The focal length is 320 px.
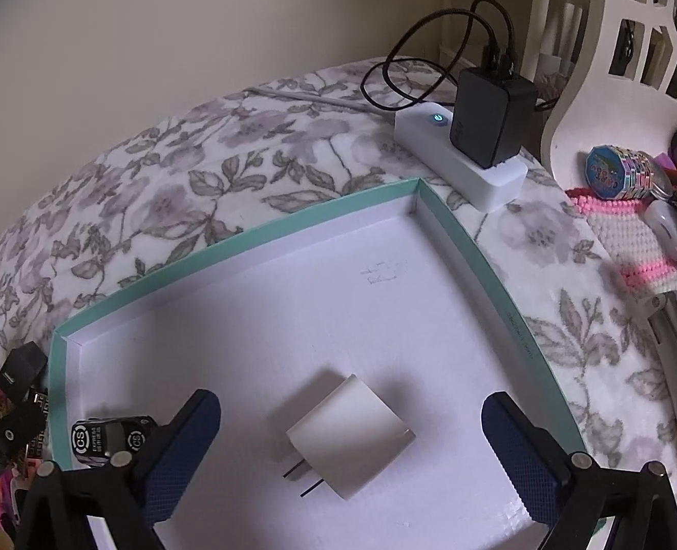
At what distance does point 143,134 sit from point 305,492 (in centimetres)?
44.7

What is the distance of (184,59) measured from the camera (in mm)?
316

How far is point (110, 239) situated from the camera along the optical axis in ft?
0.780

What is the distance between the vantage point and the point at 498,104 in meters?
0.147

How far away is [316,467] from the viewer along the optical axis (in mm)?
109

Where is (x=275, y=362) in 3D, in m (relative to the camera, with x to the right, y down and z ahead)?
(-0.034, 0.047, 0.163)

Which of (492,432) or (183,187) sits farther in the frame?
(183,187)

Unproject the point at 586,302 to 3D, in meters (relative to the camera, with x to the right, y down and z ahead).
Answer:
(0.164, 0.015, 0.160)

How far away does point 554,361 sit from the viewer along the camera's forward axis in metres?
0.145

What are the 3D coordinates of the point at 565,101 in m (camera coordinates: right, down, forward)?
(0.184, -0.149, 0.180)

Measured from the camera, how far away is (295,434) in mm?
118

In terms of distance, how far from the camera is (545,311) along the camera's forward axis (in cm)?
16.2

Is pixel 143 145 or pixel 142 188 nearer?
pixel 142 188

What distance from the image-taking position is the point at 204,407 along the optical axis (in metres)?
0.090

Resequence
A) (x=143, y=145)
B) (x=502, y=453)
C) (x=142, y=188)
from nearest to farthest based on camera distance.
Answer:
(x=502, y=453)
(x=142, y=188)
(x=143, y=145)

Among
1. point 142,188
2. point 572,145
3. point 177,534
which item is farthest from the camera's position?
point 142,188

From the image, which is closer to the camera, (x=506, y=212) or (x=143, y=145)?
(x=506, y=212)

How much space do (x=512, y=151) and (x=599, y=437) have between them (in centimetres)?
19.4

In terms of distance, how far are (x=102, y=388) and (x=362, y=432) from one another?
180mm

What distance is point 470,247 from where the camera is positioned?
6.33 inches

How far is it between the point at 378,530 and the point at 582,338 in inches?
6.34

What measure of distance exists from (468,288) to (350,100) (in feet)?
0.813

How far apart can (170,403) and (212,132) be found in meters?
0.279
